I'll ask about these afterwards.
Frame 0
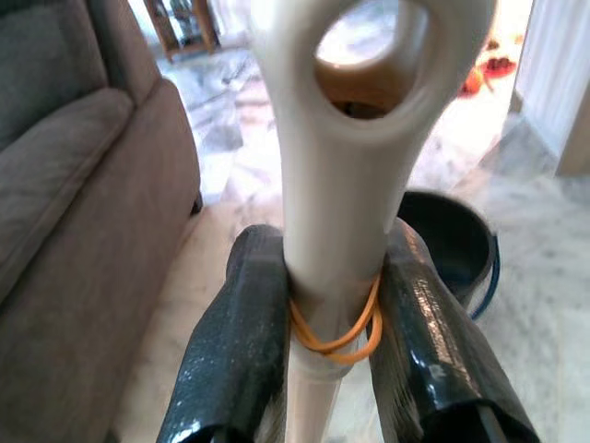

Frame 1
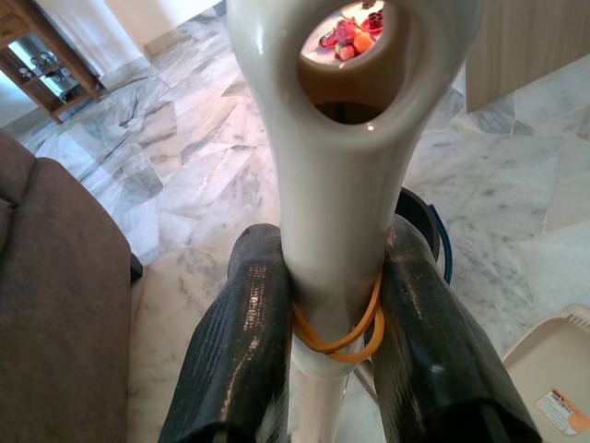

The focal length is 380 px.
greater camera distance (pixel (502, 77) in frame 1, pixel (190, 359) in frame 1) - Pixel (502, 77) in frame 1
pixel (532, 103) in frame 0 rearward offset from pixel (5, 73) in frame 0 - 15.8in
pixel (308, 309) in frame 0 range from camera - 3.1in
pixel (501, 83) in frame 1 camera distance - 42.1in
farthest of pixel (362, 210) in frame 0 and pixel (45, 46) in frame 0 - Pixel (45, 46) in frame 0
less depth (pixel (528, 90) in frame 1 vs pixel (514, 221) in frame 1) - Pixel (514, 221) in frame 1
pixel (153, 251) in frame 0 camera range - 35.3in
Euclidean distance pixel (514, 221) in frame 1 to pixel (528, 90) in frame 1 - 18.4in
